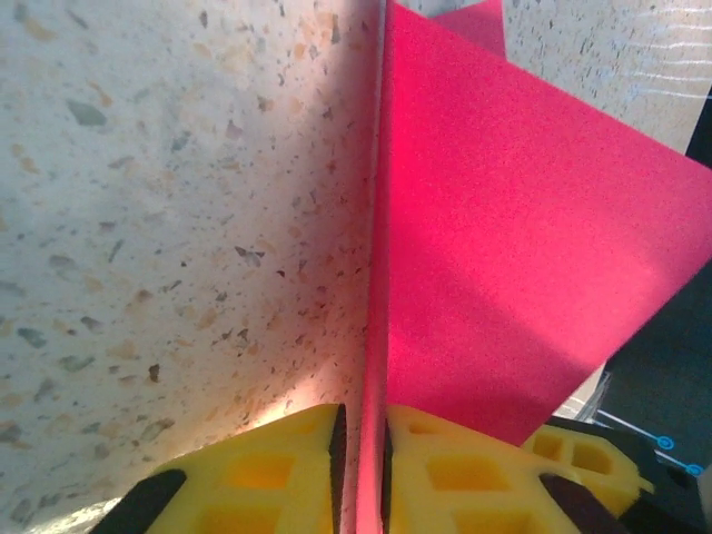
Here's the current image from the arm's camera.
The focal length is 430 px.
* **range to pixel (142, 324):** 7.0cm
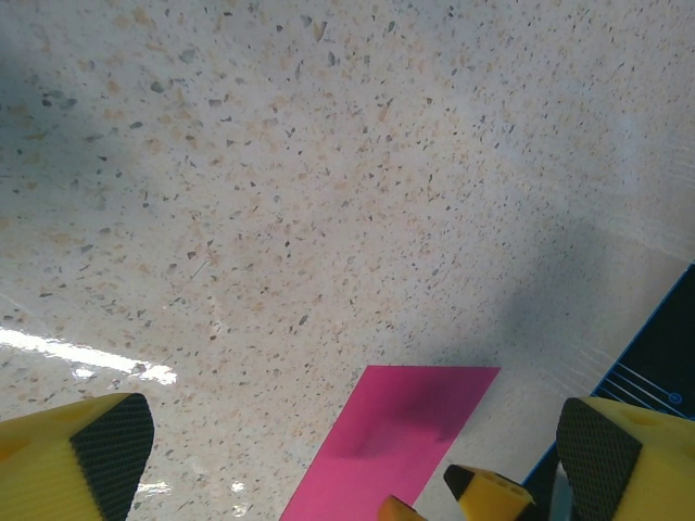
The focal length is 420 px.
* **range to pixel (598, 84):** 24.7cm
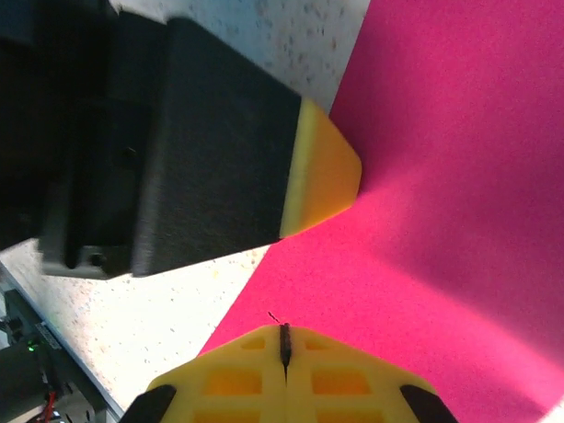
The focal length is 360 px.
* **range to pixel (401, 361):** 12.2cm
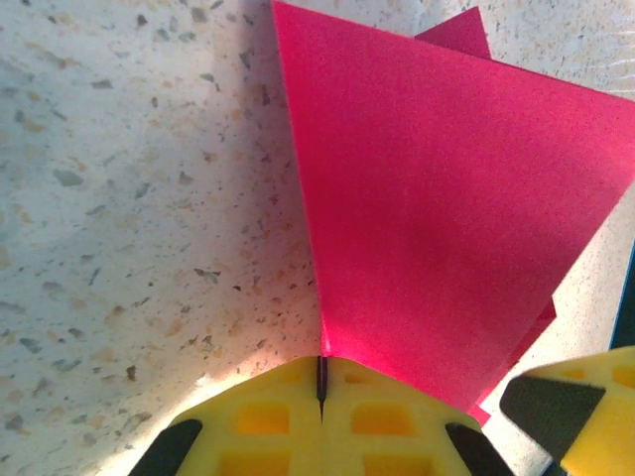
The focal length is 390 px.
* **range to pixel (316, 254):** 10.7cm
